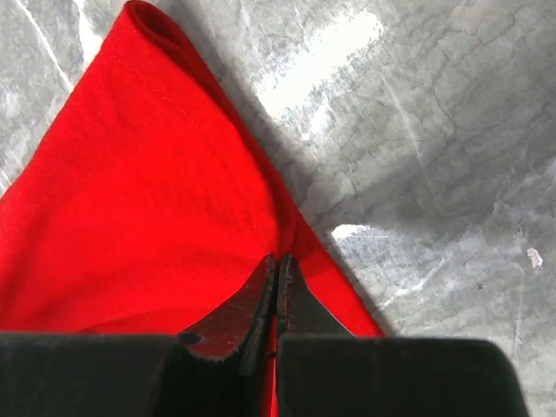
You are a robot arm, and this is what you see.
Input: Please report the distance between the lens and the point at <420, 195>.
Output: approx. 5.3 inches
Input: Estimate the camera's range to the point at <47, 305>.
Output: approx. 10.9 inches
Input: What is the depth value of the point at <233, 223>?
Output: approx. 6.6 inches
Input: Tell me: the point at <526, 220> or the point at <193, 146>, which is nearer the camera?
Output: the point at <526, 220>
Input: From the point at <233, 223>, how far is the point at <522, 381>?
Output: approx. 5.1 inches
